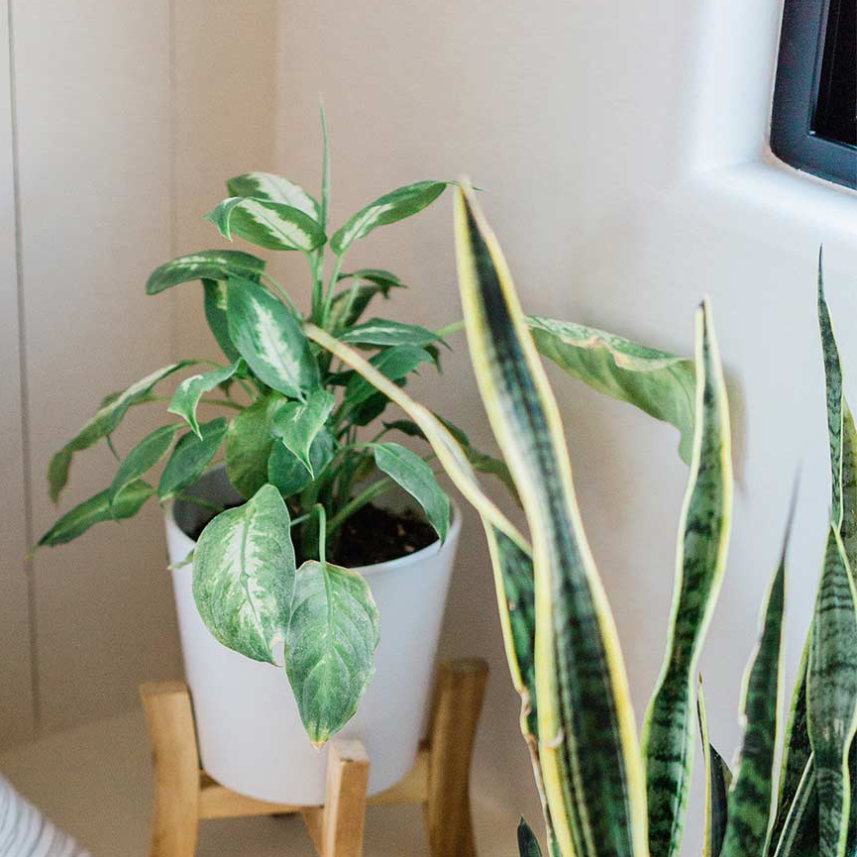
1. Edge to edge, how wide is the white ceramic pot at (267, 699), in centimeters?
Close to 15.4 cm.
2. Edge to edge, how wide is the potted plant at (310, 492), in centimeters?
Close to 36.9 cm.
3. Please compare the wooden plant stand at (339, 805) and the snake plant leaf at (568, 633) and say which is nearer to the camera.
The snake plant leaf, by the look of it.
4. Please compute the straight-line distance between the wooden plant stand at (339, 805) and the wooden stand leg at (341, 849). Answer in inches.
Approximately 1.2 in.
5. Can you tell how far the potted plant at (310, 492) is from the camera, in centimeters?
It's about 127.9 cm away.
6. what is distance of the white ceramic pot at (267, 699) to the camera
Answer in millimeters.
Somewhere near 1281 mm.
